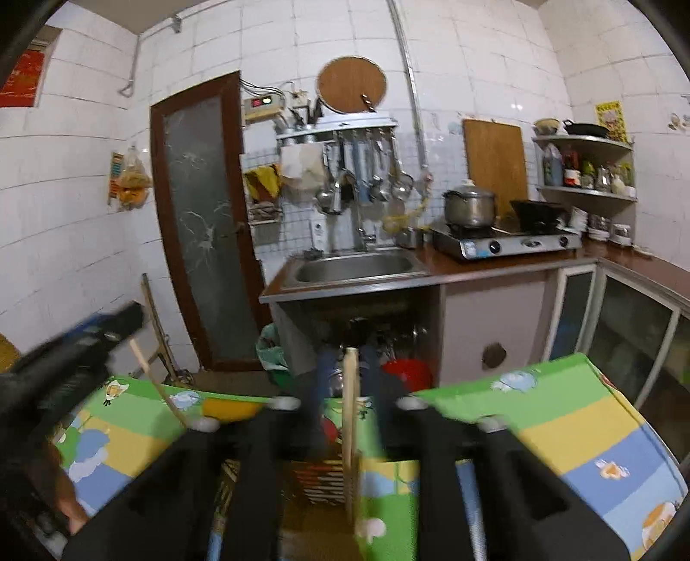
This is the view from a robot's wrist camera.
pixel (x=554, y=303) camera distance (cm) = 91.5
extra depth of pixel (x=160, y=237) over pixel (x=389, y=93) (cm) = 21.4
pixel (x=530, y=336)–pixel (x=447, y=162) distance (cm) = 100.0
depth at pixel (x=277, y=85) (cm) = 109.7
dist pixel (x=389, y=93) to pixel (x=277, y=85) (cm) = 60.3
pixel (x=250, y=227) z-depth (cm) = 135.5
